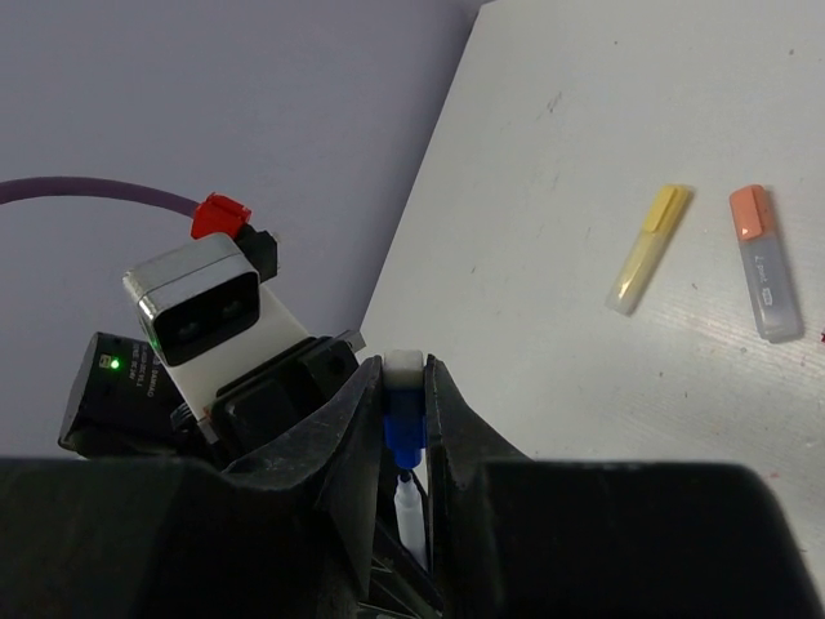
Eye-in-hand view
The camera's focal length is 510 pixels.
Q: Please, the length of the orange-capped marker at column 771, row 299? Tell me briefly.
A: close to 11.6 cm
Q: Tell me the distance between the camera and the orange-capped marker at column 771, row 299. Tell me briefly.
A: Around 35.0 cm.
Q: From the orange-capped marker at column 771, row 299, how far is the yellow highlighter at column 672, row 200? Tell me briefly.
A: Around 11.8 cm.
